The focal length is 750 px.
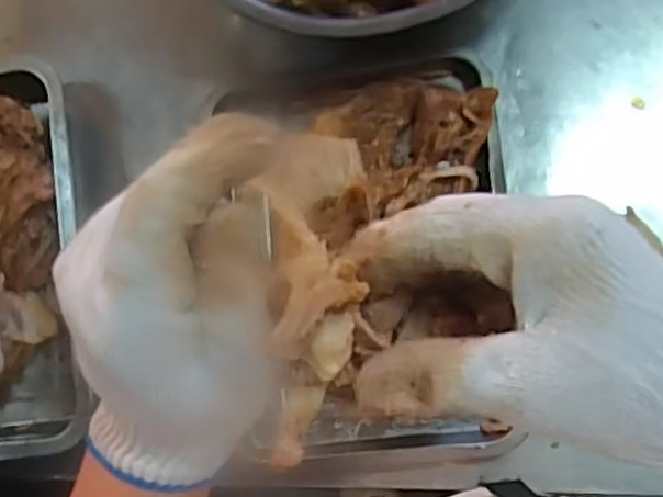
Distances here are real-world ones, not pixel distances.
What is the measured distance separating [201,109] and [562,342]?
54.1cm

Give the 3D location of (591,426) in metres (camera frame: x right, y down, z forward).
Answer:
(0.082, 0.057, 0.238)

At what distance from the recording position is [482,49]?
67.9 centimetres

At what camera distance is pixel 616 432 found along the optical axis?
0.777ft

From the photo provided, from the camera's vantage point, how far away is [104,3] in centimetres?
72.3

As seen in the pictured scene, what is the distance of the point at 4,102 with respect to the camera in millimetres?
658

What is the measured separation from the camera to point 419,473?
63.0 cm

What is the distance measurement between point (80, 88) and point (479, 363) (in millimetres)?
588

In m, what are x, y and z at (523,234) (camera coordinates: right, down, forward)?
(0.061, -0.003, 0.247)

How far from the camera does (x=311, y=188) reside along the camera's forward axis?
30.1 centimetres

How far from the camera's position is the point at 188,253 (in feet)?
0.77

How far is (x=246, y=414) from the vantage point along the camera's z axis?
10.86 inches

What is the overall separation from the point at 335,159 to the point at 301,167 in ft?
0.05

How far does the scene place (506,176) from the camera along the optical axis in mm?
651

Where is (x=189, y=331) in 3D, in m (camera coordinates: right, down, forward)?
(-0.048, 0.029, 0.248)
